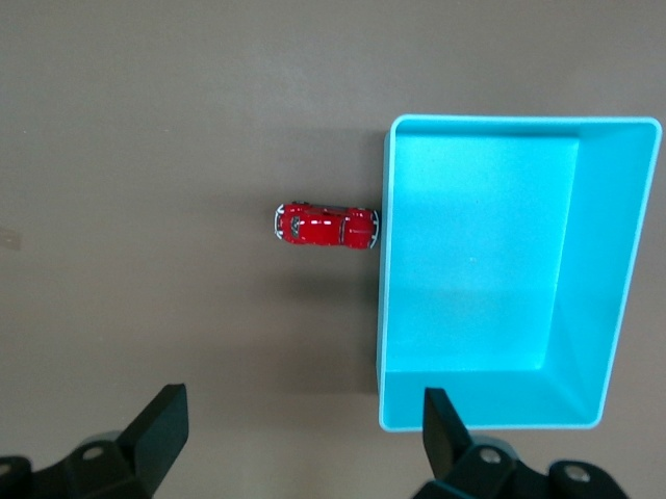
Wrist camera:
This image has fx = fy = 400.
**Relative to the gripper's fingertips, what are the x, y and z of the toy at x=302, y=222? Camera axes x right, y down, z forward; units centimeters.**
[-2.5, -9.0, 26.9]

